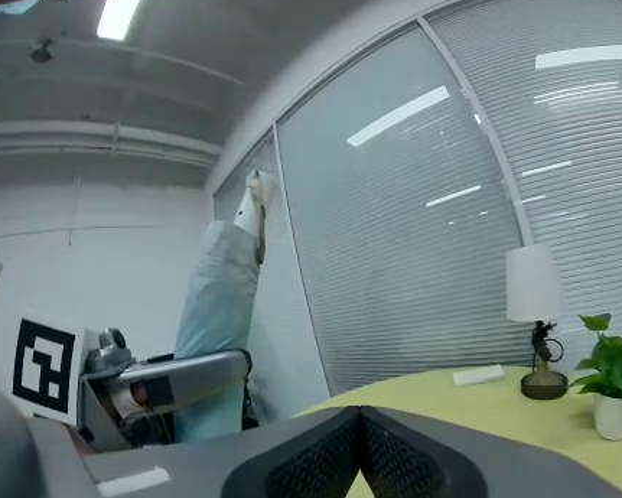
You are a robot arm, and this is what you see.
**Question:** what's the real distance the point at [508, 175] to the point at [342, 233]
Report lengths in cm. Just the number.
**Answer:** 73.4

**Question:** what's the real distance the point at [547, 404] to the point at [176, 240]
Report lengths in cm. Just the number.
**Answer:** 268.2

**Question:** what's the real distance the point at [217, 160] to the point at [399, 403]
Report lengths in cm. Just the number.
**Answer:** 252.3

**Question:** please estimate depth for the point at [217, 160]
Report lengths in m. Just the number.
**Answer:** 2.241

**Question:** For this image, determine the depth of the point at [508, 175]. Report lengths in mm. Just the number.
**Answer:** 550

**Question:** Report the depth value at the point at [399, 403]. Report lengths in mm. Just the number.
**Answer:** 503

